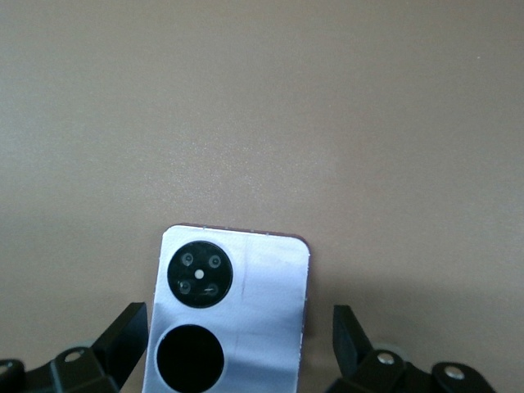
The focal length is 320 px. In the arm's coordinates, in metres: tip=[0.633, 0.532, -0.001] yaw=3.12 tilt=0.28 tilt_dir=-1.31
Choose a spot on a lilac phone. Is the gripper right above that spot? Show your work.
Lilac phone: at (233, 307)
Spot straight below the gripper: (243, 313)
Gap right in the image ≈ -0.004 m
Gap up in the image ≈ 0.004 m
Image right, in the arm's axes = (cos(yaw), sin(yaw)) = (cos(3.12), sin(3.12)) = (-1.000, 0.022)
Image up, in the arm's axes = (-sin(yaw), cos(yaw)) = (-0.022, -1.000)
Move = gap right × image right + gap up × image up = -0.004 × (-1.000, 0.022) + 0.004 × (-0.022, -1.000) = (0.004, -0.004) m
Target = tip + move = (0.633, 0.532) + (0.004, -0.004) = (0.637, 0.528) m
Distance to move = √(0.004² + (-0.004)²) = 0.006 m
Lined up (within 0.02 m)? 0.006 < 0.02, so yes
